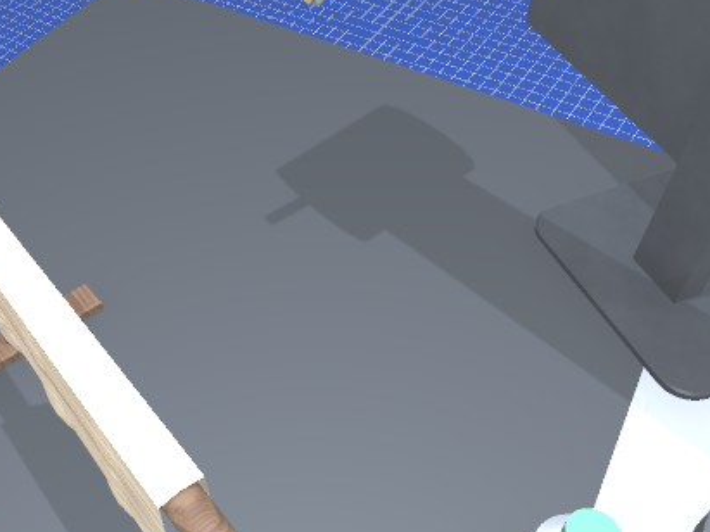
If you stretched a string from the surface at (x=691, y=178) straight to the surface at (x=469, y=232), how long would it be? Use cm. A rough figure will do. 19 cm
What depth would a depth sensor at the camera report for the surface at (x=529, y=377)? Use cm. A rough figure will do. 66 cm
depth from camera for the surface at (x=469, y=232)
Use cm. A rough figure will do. 76 cm
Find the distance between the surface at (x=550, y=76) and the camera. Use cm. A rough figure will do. 227 cm
